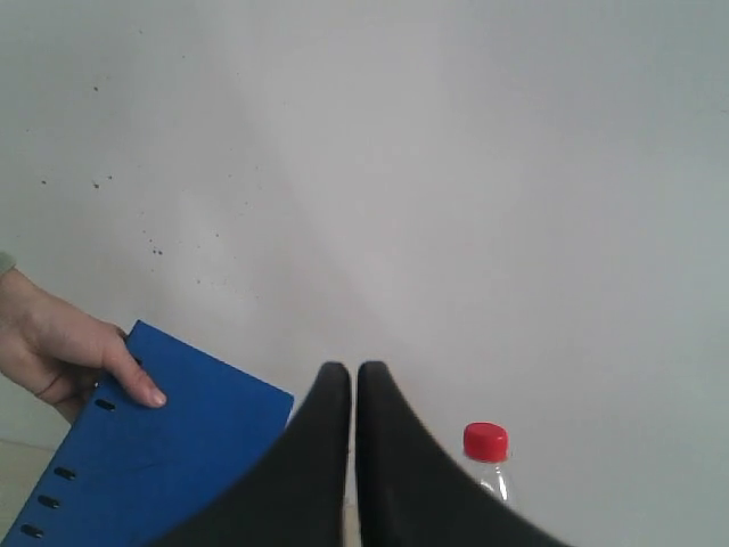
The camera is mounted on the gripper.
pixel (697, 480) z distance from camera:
60.3 centimetres.
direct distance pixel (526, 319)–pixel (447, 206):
15.4 centimetres.
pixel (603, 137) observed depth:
57.5 centimetres.
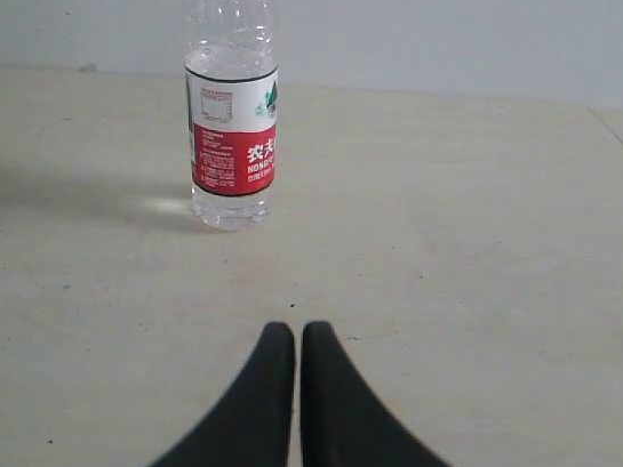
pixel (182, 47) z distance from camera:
62.7 centimetres.
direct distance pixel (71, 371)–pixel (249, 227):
16.2 centimetres.
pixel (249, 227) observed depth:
43.1 centimetres.
